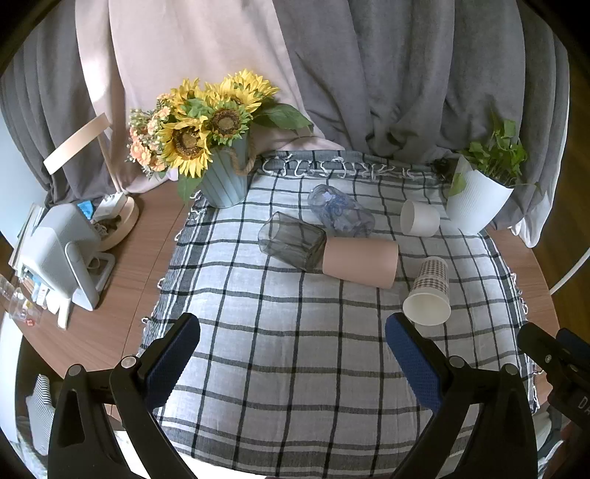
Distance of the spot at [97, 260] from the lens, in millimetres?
393
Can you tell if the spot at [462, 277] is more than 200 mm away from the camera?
yep
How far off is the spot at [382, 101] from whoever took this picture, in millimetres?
378
